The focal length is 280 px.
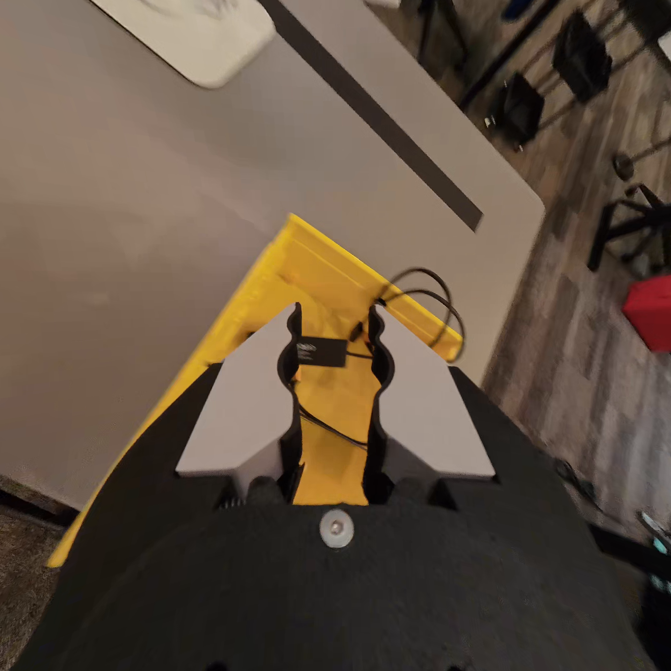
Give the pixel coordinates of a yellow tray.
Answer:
[250, 312]

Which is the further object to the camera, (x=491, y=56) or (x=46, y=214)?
(x=491, y=56)

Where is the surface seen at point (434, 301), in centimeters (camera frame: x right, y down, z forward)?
(14.8, -5.0, 41.9)

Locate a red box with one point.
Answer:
[650, 316]

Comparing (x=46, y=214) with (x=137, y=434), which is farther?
(x=46, y=214)

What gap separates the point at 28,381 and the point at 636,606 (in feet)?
8.522

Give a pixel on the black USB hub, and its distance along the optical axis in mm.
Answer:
(323,354), 301 mm

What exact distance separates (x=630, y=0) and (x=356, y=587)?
6.672ft

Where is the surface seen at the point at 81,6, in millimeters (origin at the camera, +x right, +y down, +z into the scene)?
(-270, -350, 300)

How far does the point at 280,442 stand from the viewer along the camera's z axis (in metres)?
0.069

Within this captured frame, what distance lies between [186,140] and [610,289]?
8.338 ft

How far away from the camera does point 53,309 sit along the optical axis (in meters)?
0.254

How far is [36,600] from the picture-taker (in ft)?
2.307

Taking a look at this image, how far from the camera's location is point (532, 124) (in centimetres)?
164.7

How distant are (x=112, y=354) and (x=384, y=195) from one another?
391 mm

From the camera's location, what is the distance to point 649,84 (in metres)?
2.650

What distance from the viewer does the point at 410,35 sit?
59.28 inches

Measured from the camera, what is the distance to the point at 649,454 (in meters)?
1.758

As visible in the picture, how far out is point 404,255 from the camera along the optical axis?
412 millimetres

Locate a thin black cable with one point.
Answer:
(441,303)

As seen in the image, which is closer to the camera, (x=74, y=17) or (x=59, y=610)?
(x=59, y=610)
